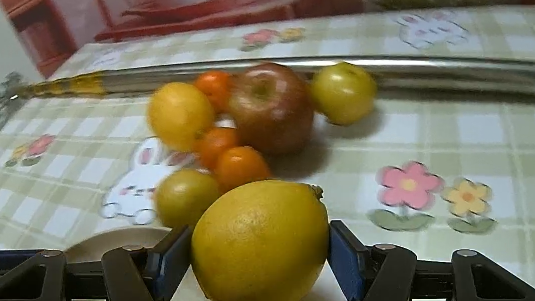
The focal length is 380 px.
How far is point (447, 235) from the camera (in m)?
0.19
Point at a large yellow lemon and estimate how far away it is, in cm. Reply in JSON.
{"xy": [259, 246], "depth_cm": 11.7}
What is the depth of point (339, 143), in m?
0.27
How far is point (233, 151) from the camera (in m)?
0.24
